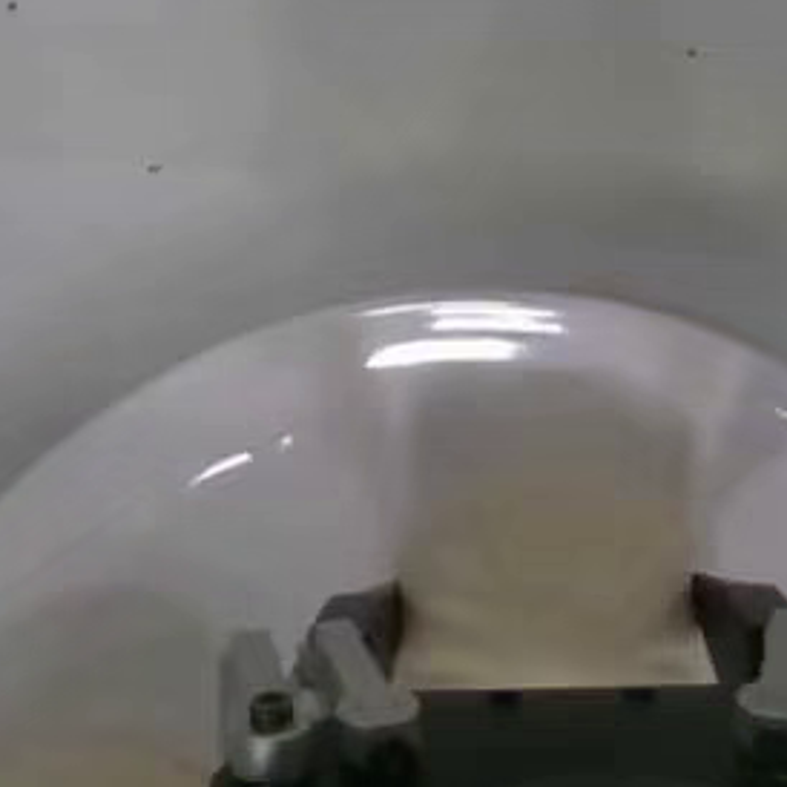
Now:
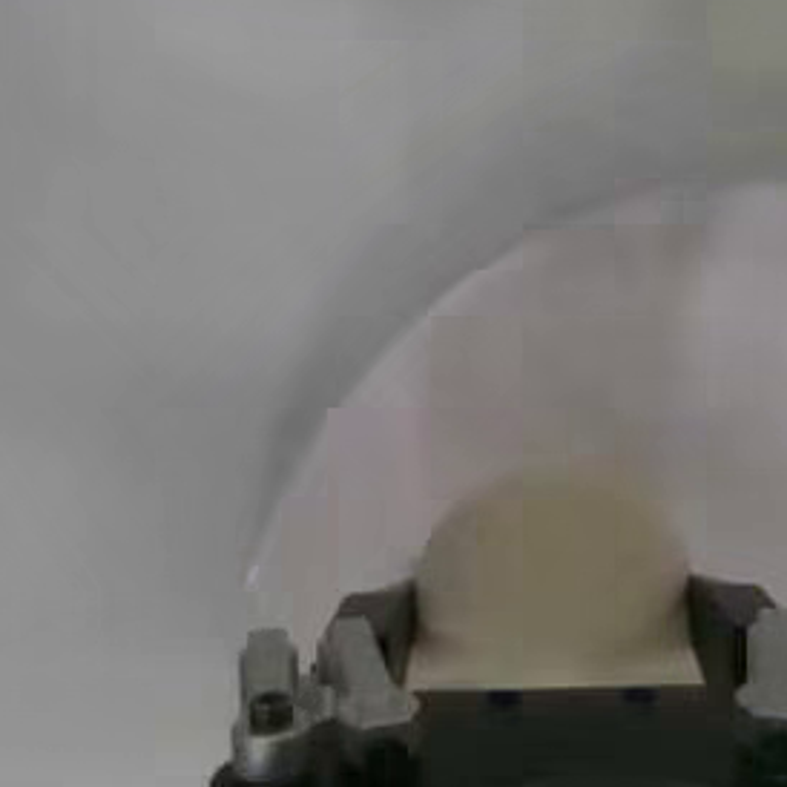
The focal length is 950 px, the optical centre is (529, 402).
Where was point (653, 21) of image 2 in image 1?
[259, 122]
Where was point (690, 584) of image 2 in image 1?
on the gripper
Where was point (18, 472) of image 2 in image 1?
out of view
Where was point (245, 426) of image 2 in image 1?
out of view
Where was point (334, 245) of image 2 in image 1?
out of view
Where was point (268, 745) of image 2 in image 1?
on the gripper
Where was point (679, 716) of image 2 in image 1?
on the gripper
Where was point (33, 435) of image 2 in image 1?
out of view
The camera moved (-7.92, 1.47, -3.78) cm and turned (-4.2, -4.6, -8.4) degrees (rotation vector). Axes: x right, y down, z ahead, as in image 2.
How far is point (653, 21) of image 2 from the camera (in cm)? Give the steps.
Match in image 1: (259, 122)
Lens distortion: small
With the camera's turn undone = (259, 122) rotated by (4.2, 4.6, 8.4) degrees = (383, 19)
Shift in x = 383 - 653 = -270 px
Pixels from centre = 383 - 529 = -146 px
Depth = (focal length * move right - pixels from centre * move ahead) / shift = (950 * (-7.92) - (-146) * (-3.78)) / (-270) = (-7524 - 551.88) / (-270) = -8075.88 / (-270) = 29.9 cm
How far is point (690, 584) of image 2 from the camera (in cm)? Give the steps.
Match in image 1: it moves with the camera, so can't triangulate
Depth ~ 23.4 cm
